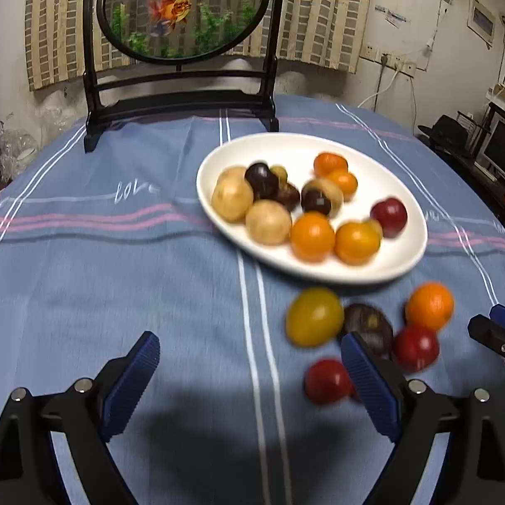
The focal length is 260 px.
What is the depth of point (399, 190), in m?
0.278
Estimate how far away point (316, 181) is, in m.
0.245
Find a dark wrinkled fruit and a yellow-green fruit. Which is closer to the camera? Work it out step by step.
Dark wrinkled fruit: at (262, 179), depth ~ 22.2 cm
Yellow-green fruit: at (315, 318), depth ~ 15.6 cm
Compare the depths: 15.6 < 22.2
Closer to the camera: yellow-green fruit
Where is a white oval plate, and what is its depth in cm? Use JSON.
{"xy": [294, 151], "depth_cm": 32.7}
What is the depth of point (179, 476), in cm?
10.8
